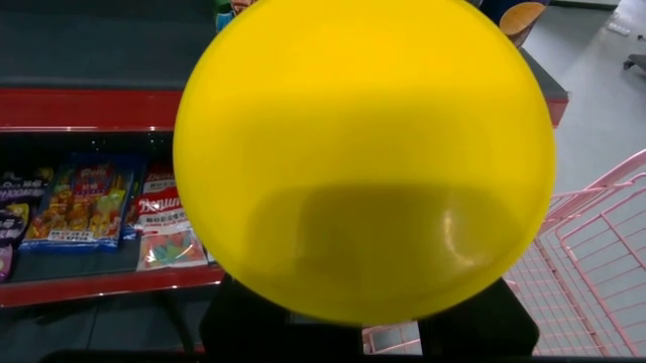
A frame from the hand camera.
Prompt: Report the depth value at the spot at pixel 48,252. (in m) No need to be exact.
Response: About 0.62 meters.

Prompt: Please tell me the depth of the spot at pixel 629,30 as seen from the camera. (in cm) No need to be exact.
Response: About 258 centimeters.

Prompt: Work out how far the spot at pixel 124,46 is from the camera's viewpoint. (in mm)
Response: About 369 millimeters.

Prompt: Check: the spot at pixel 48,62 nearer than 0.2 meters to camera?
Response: No.

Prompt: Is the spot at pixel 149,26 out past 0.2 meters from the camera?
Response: Yes.

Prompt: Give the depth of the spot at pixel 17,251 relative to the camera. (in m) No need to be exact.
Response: About 0.62 meters.

